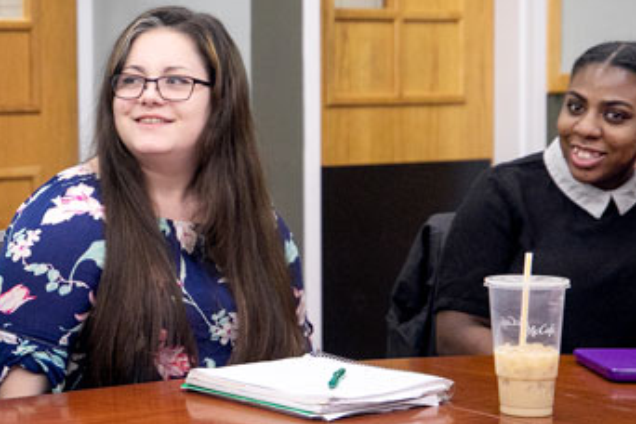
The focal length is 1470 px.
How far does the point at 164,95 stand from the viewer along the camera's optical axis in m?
2.33

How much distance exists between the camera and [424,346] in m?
2.70

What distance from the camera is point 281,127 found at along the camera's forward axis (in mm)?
4698

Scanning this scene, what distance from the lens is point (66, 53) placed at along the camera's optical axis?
4990 millimetres

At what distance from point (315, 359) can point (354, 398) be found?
25cm

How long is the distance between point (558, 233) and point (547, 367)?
0.87m

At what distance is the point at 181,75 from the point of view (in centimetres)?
235

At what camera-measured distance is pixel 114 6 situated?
499 centimetres

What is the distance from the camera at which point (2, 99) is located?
4814 mm

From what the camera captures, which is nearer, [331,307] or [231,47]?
[231,47]

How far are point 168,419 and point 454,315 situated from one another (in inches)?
36.5

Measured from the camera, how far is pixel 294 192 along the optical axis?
477 centimetres

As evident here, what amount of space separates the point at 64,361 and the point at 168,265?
22cm

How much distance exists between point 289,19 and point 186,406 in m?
3.03

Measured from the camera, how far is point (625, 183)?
8.68 feet

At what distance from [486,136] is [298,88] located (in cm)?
96

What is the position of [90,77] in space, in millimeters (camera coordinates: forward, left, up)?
(5022, 782, 465)

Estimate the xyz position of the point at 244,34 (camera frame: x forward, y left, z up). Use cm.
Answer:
(462, 23, 55)

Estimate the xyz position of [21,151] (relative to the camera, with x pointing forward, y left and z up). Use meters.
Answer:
(4.87, 0.99, 0.20)
